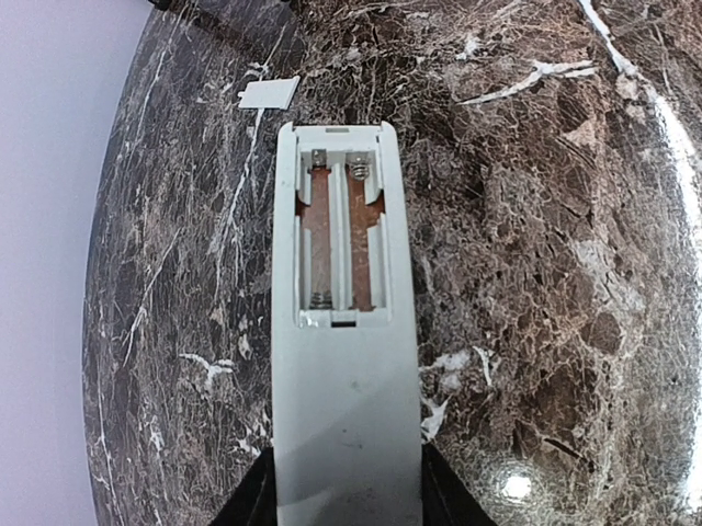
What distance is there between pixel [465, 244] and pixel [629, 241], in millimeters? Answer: ~73 mm.
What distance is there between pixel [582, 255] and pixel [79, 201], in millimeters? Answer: ~619 mm.
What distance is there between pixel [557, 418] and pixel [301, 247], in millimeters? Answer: ~122 mm.
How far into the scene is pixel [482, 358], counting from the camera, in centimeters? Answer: ~15.0 cm.
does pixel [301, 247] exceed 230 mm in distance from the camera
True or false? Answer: False.
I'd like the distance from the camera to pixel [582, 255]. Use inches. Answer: ~5.2 in.
